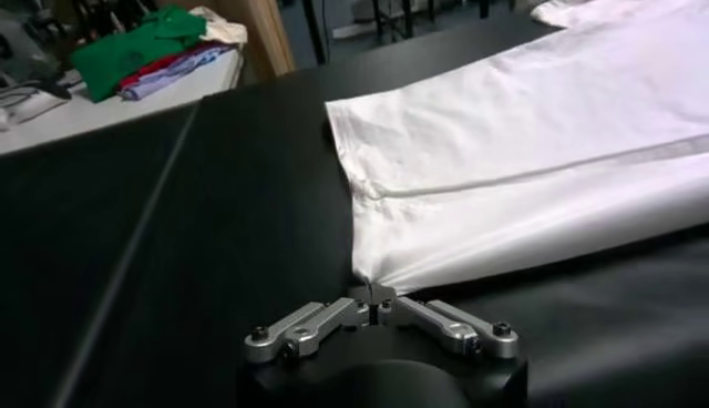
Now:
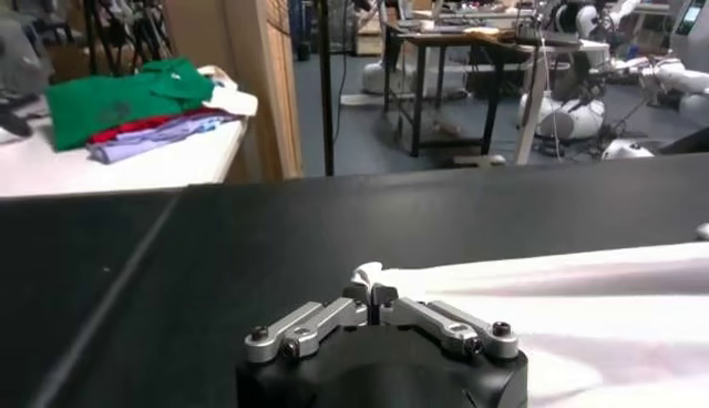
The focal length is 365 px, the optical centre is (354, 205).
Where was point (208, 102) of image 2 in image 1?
[204, 36]
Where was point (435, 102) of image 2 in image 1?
[429, 15]
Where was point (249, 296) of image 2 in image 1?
[264, 141]
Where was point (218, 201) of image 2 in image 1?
[230, 99]
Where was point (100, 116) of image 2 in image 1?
[120, 66]
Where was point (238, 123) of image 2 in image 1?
[234, 51]
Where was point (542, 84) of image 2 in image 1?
out of view
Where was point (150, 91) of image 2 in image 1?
[154, 36]
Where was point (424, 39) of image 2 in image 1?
out of view
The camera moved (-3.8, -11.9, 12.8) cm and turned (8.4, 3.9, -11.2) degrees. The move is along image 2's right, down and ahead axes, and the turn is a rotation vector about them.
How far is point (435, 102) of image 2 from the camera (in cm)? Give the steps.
Match in image 1: (429, 15)
Lens distortion: small
With the camera's turn undone = (429, 15) rotated by (-8.4, -3.9, 11.2) degrees = (428, 95)
Disparity in x = 428 − 435 = -7 px, too small to triangulate
Estimated depth ≈ 342.1 cm
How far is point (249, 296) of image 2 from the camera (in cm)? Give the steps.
Match in image 1: (264, 141)
Lens distortion: small
With the camera's turn undone = (264, 141) rotated by (-8.4, -3.9, 11.2) degrees = (248, 176)
Disparity in y = 176 − 296 = -120 px
Pixels from centre = 176 − 205 = -29 px
Depth = (focal length × move down − pixels from centre × move ahead) ÷ disparity = (365 × (-11.9) − (-29) × 12.8) ÷ (-120) = (-4343.5 − (-371.2)) ÷ (-120) = -3972.3 ÷ (-120) = 33.1 cm
